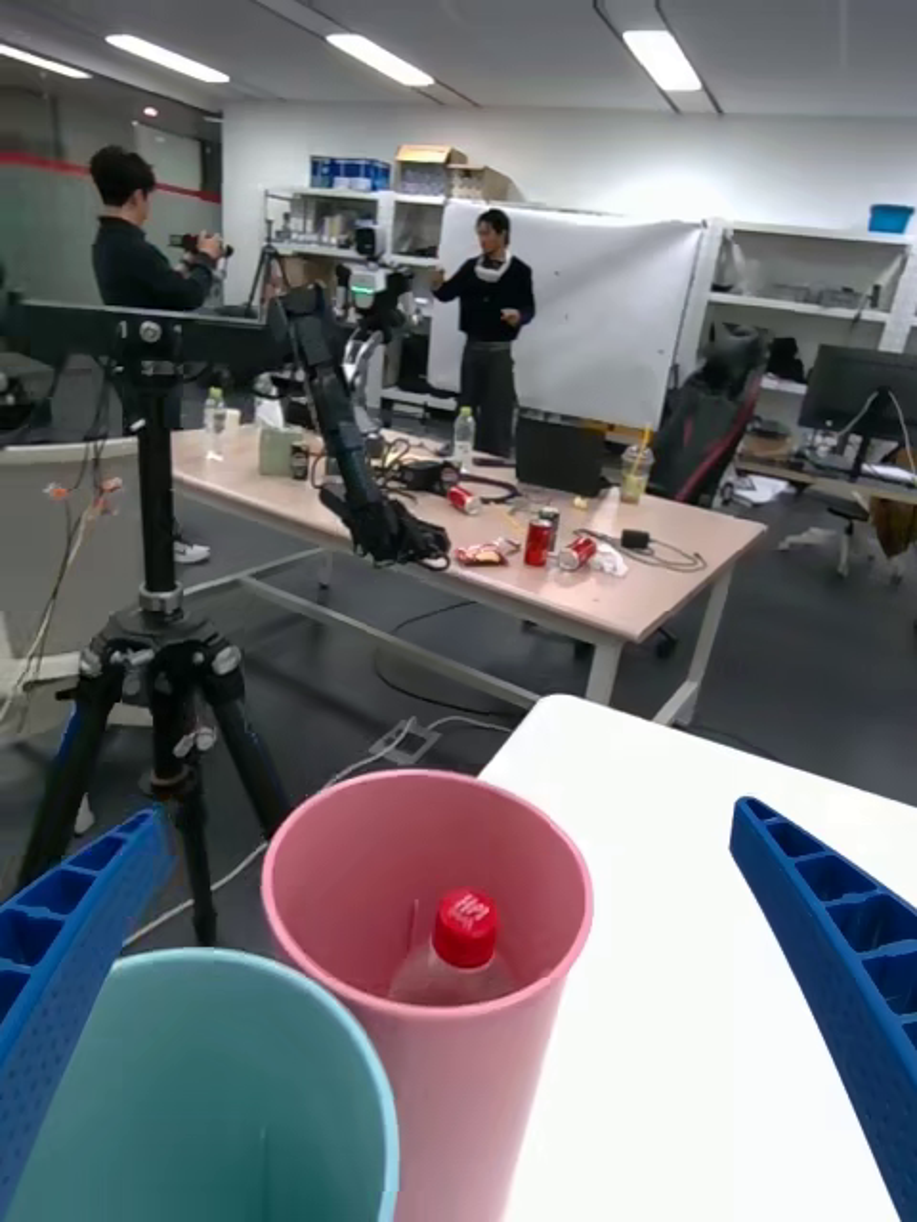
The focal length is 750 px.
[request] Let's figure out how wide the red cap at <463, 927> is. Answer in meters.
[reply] ~0.028 meters
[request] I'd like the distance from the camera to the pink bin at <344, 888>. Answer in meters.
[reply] ~0.443 meters
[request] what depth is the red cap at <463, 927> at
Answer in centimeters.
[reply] ~35.6 centimeters
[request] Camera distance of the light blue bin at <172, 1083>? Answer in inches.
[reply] ~12.7 inches
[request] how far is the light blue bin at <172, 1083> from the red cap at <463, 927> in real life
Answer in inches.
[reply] ~5.6 inches
